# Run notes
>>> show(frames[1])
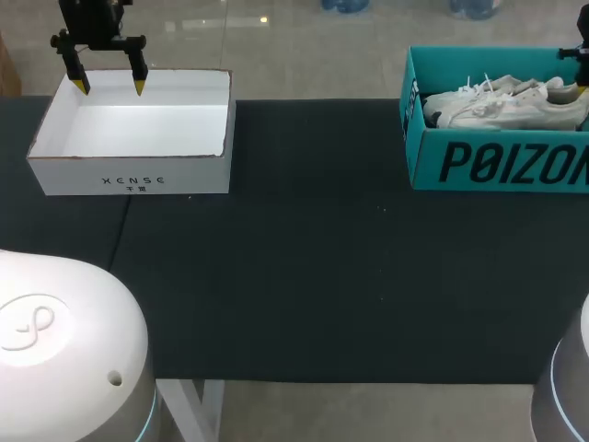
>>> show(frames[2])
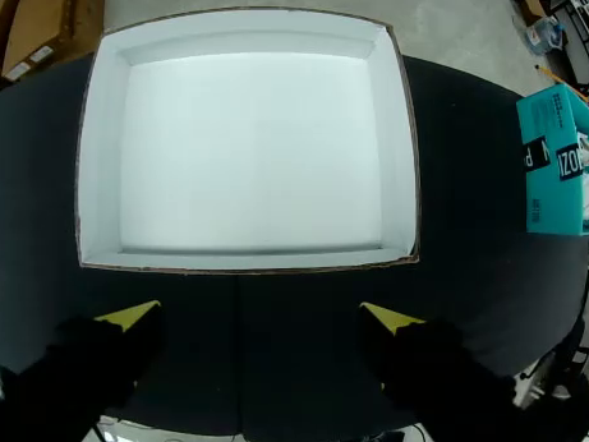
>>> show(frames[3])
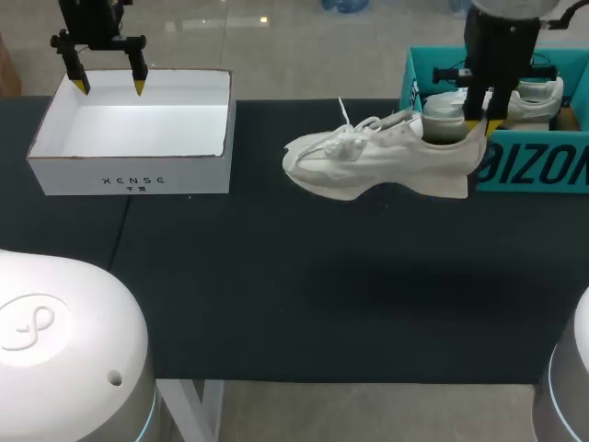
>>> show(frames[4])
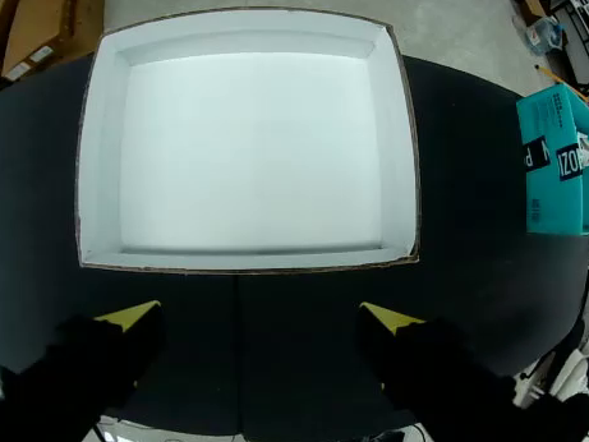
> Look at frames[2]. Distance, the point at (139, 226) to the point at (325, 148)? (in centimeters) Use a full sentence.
Taking depth into account, the point at (139, 226) and the point at (325, 148) are 27.9 cm apart.
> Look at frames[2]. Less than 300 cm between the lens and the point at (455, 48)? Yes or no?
Yes.
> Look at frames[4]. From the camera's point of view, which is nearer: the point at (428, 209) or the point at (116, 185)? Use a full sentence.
The nearer to the camera, of the point at (428, 209) and the point at (116, 185), is the point at (116, 185).
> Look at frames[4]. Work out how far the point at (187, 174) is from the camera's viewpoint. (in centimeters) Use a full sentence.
From where the picture was taken, the point at (187, 174) is about 33.6 cm away.
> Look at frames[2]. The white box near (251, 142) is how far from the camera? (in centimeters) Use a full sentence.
The image puts the white box near (251, 142) at a depth of 34.5 cm.
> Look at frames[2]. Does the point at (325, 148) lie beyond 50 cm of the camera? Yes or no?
No.
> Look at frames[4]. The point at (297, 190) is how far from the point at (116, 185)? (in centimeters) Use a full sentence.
The 3D distance between the point at (116, 185) and the point at (297, 190) comes to 25.3 cm.
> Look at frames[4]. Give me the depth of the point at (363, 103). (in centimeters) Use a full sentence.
Relative to the camera, the point at (363, 103) sits at a depth of 36.2 cm.
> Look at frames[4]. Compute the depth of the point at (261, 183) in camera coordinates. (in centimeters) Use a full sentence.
From the lens, the point at (261, 183) is about 34.9 cm away.
